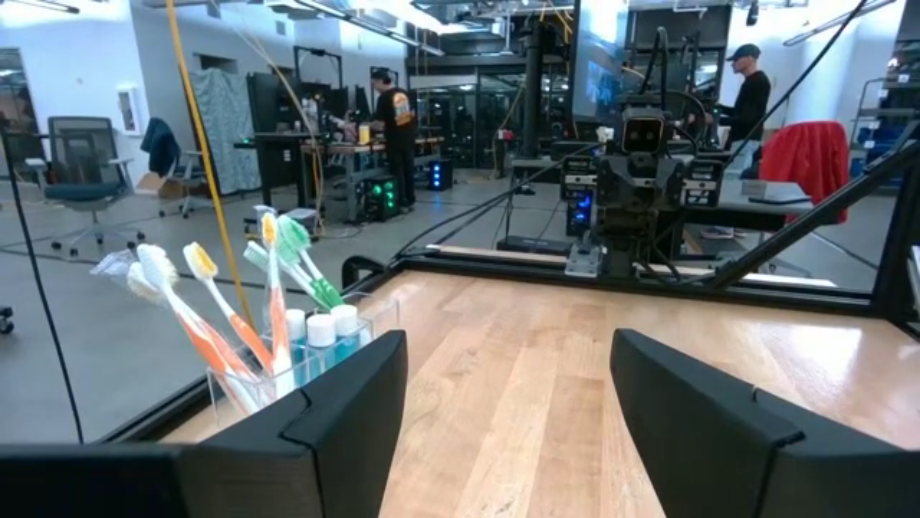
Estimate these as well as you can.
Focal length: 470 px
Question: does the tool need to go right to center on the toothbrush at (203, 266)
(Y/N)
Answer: N

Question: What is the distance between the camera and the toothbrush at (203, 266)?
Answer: 35.1 centimeters

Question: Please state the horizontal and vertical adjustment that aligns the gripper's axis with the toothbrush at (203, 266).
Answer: left 20.8 centimeters, down 6.7 centimeters

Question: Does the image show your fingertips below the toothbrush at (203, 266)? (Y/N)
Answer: Y

